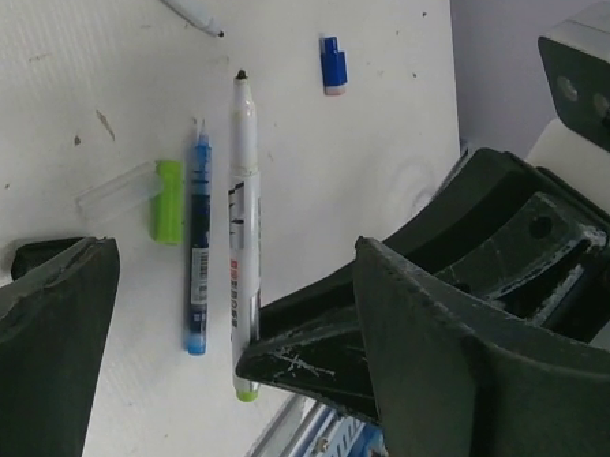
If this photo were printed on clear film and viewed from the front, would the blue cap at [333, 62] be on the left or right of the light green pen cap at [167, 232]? right
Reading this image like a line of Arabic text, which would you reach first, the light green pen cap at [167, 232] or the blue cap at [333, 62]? the blue cap
